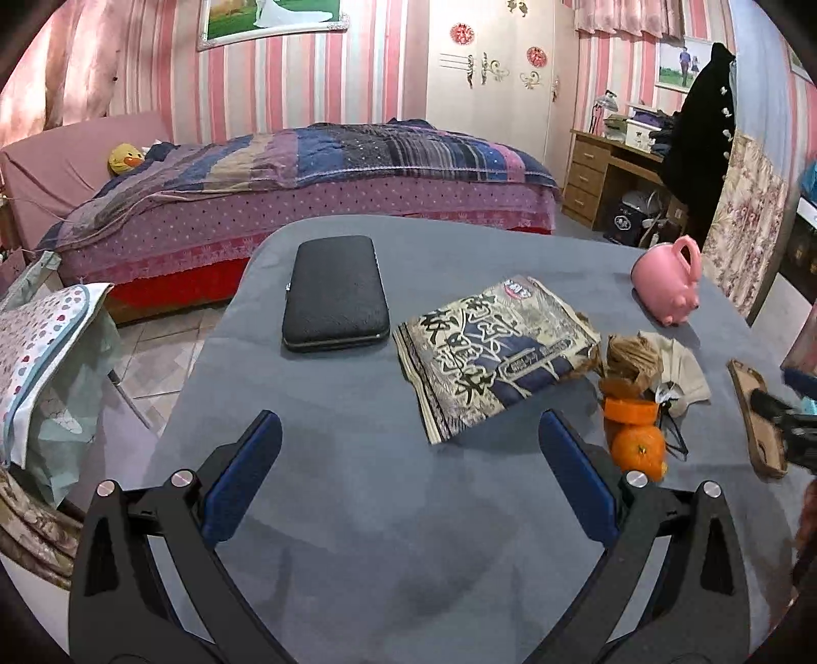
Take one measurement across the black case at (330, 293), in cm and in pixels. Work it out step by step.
Actual size ≈ 8.1 cm
Edge pixels: (285, 297), (383, 289)
Apparent size = sqrt((383 - 285)^2 + (297 - 289)^2) = 98 px
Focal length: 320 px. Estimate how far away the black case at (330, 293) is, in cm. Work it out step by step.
Distance = focal length * actual size / apparent size = 320 * 8.1 / 98 = 26.4 cm
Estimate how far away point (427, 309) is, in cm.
26.2
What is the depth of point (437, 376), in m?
0.185
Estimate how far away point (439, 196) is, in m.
1.031
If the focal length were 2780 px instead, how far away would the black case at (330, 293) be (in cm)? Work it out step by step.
Distance = focal length * actual size / apparent size = 2780 * 8.1 / 98 = 229.8 cm
